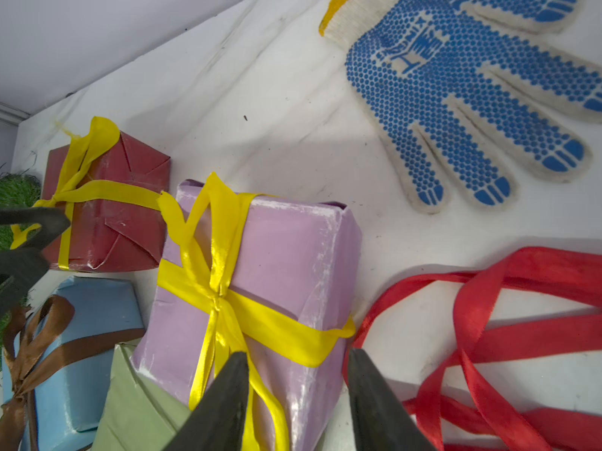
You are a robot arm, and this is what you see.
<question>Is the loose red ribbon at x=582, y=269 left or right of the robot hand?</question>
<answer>right</answer>
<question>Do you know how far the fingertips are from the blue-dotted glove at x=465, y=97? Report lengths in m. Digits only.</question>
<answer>0.200</answer>
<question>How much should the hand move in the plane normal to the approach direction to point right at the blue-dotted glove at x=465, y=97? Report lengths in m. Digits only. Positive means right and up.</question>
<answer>(0.121, 0.080)</answer>
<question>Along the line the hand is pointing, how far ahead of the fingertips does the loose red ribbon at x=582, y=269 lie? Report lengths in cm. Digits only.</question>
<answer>5.3</answer>
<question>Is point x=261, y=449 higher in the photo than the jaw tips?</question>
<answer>no</answer>
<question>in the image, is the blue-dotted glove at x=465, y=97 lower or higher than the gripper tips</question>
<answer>higher</answer>
